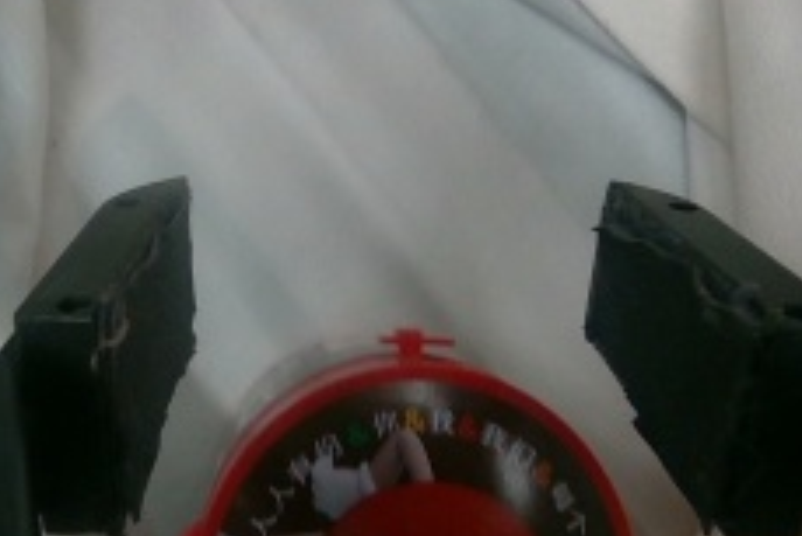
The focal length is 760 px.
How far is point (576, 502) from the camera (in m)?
0.109
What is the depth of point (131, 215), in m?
0.094
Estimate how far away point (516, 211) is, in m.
0.190
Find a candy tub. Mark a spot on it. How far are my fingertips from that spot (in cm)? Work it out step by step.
Where the fingertips would meet: pixel (377, 247), depth ≈ 11.2 cm
Candy tub: pixel (408, 509), depth ≈ 10.6 cm
Forward = object depth − fingertip depth = 10.6 − 11.2 = -0.6 cm
Right of the fingertips ≈ 0.4 cm
Down from the fingertips ≈ 3.6 cm
Total distance = √(forward² + right² + down²) = √((-0.6)² + 0.4² + 3.6²) = 3.7 cm
